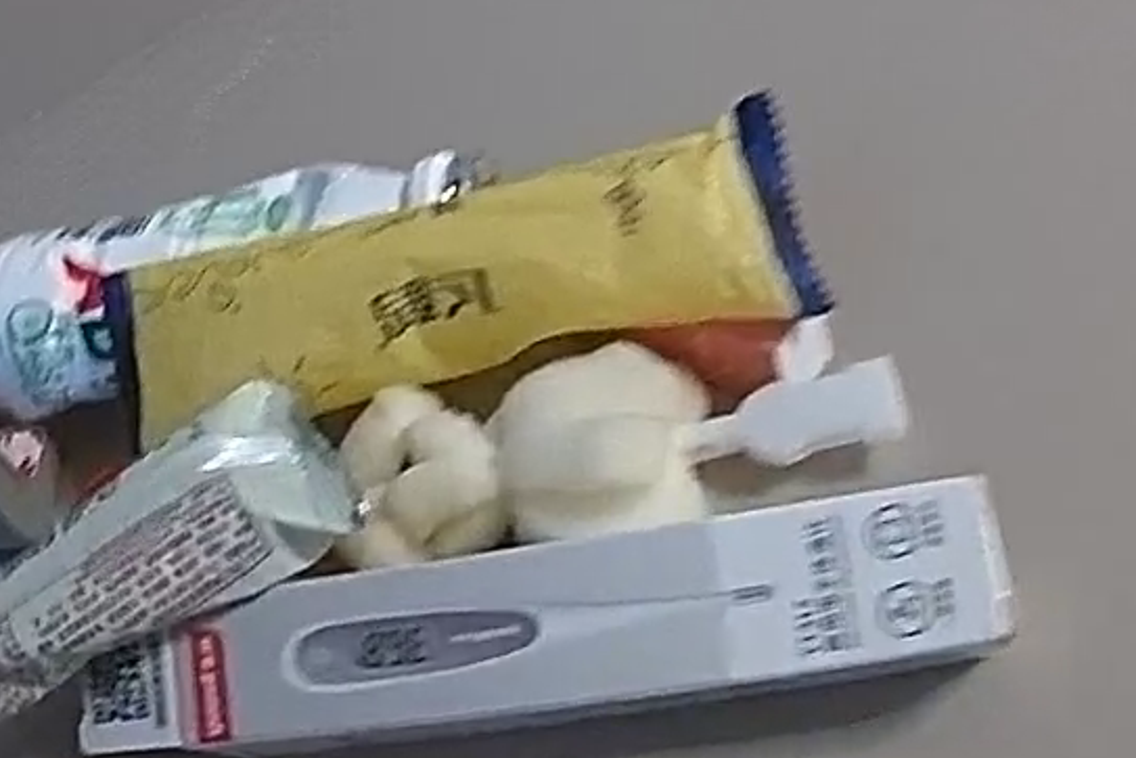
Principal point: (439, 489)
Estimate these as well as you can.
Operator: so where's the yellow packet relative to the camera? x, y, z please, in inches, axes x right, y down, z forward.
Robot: (1.6, -1.9, 9.3)
